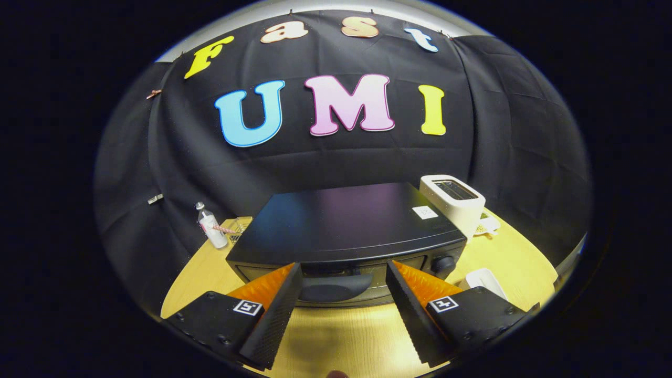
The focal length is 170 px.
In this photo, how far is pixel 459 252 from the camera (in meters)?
0.189

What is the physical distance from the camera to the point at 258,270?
0.189 metres

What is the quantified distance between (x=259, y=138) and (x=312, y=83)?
1.152ft

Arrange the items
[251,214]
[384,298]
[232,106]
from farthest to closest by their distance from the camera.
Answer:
[251,214] → [232,106] → [384,298]

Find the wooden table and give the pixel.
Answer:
(336, 340)

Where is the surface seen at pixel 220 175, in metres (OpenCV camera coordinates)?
(-0.542, -0.108, 0.635)

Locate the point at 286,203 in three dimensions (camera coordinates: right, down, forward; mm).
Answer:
(-112, 18, 340)

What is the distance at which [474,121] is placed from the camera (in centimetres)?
74.4

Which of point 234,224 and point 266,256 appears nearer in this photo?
point 266,256

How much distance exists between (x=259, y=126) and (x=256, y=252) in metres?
0.619

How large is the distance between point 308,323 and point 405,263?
0.783 feet

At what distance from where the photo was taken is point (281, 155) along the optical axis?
66.9 cm

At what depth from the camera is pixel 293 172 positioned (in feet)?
2.323

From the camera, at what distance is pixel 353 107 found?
639 mm

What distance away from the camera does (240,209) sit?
72.1 cm

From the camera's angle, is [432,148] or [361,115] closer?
[361,115]

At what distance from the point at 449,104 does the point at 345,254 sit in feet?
3.347

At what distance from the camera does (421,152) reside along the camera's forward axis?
0.773 m
